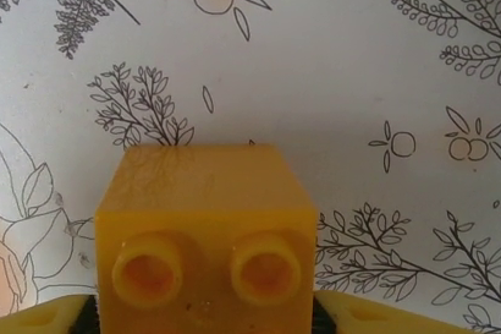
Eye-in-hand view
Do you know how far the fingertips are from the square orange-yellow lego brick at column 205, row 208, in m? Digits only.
0.029

